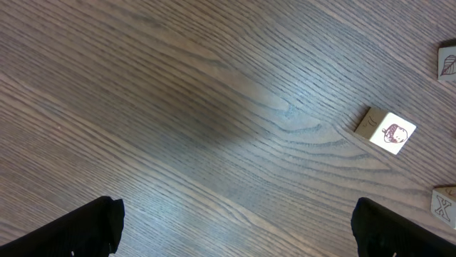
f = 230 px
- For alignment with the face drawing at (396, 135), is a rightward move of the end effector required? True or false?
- True
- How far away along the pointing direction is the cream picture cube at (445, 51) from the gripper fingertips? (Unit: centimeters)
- The cream picture cube at (445, 51): 15.0 cm.
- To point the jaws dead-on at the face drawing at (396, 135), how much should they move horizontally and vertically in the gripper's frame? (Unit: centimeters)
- To line the gripper up with the face drawing at (396, 135) in its own frame, it should move 15.1 cm right and 2.4 cm down.
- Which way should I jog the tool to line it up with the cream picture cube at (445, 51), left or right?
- That's right.
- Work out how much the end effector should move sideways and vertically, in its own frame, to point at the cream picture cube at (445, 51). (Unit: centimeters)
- Move the gripper 19.9 cm right and 4.4 cm up.
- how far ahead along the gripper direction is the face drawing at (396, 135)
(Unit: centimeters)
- 11.2 cm forward.
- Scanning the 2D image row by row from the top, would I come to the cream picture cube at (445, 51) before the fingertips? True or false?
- True.
